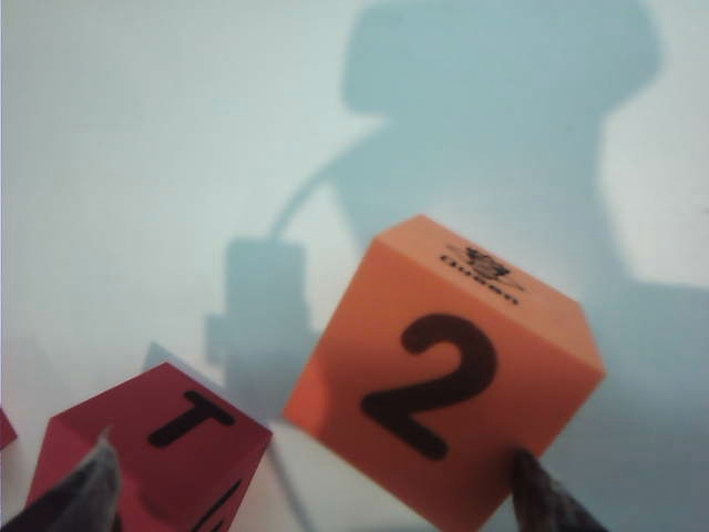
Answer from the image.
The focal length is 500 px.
Operator: How does the arm need to move the fingertips, in the gripper frame, to reach the orange block seen at (x=443, y=376)? In cm, please.
Robot: 2.6 cm to the right, 0.5 cm up and 1.8 cm forward
